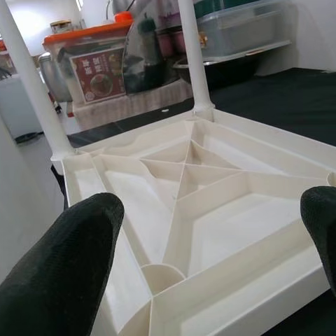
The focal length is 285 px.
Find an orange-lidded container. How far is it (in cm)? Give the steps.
Pixel: (87, 60)
Opposite edges: (87, 29), (103, 99)
Apparent size = sqrt((103 - 87)**2 + (99 - 29)**2) = 72 px
Actual size ~ 26.4 cm
Depth = focal length * actual size / apparent size = 285 * 26.4 / 72 = 104.5 cm
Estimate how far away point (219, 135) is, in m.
0.546
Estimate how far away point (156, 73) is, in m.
1.189
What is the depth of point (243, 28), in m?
0.906
